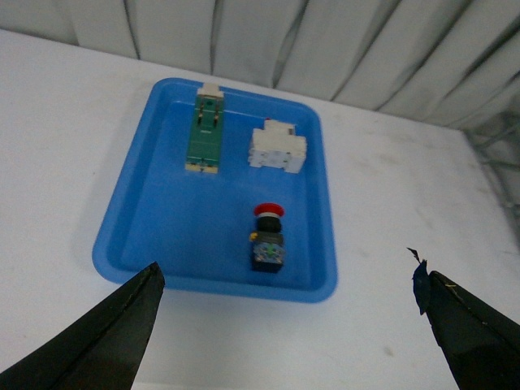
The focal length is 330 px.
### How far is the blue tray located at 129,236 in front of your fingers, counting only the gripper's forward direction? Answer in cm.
22.1

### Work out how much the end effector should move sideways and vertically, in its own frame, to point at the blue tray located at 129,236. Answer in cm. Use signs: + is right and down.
-15.6, 15.0

